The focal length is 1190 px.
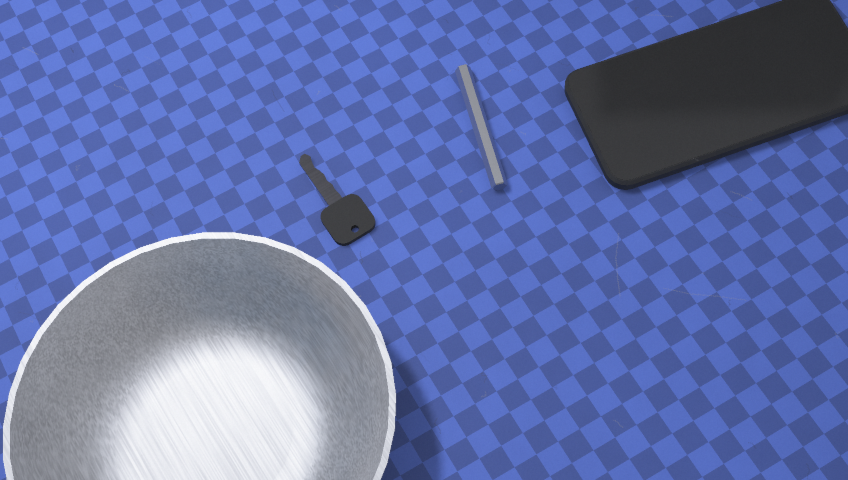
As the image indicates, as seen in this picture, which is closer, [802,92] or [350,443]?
[350,443]

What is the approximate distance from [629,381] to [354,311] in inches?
5.22

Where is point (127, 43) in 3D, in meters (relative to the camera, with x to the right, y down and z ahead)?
(-0.163, -0.108, 0.655)

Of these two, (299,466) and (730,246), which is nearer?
(299,466)

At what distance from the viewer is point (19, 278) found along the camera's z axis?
0.597m

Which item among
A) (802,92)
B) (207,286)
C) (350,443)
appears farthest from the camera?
(802,92)

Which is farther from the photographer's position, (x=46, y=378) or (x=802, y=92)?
(x=802, y=92)

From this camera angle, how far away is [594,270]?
0.580 meters

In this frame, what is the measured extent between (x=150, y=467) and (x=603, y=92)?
291 millimetres

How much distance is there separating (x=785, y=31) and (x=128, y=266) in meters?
0.356

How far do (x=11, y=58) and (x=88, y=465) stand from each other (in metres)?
0.244

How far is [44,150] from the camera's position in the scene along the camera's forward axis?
2.062 ft

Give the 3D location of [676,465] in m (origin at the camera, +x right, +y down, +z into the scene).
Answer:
(0.114, 0.102, 0.536)

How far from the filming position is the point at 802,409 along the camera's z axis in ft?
1.784

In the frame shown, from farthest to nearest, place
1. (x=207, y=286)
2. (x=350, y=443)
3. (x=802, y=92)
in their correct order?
(x=802, y=92) → (x=207, y=286) → (x=350, y=443)

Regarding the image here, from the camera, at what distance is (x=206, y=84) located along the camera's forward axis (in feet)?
2.100

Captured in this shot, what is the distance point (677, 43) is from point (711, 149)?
0.065m

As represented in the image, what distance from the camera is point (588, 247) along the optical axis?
0.585 m

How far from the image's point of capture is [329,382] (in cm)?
55.3

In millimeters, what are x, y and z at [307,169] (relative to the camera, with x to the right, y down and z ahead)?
(-60, -36, 611)

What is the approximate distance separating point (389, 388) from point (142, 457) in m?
0.124

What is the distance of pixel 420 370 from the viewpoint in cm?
56.3

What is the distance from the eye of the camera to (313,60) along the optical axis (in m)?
0.643
